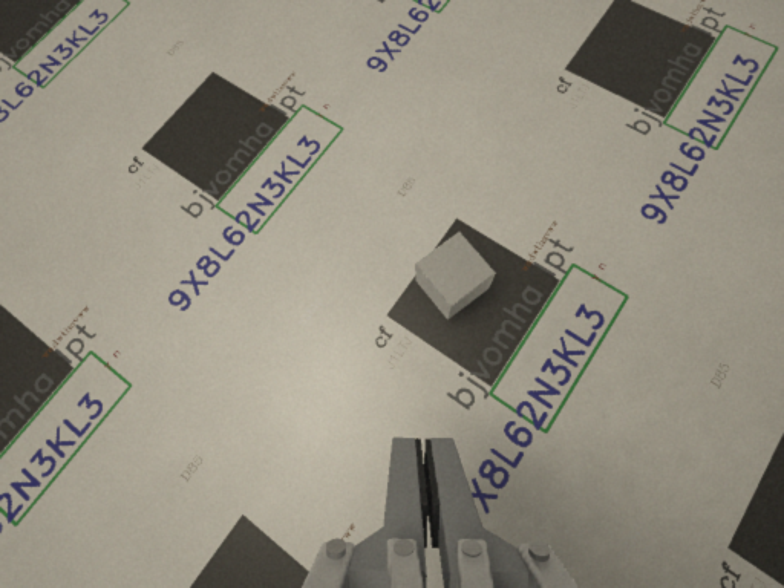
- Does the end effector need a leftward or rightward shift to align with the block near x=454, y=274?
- Right.
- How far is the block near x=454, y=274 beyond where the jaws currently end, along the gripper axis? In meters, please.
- 0.081 meters.
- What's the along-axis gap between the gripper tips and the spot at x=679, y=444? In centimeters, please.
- 6.3 centimeters.
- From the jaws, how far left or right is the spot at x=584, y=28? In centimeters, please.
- 11.4 centimeters right.
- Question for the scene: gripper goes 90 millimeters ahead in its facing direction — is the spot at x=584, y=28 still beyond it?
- Yes.
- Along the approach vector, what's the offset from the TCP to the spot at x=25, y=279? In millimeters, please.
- 124 millimeters.
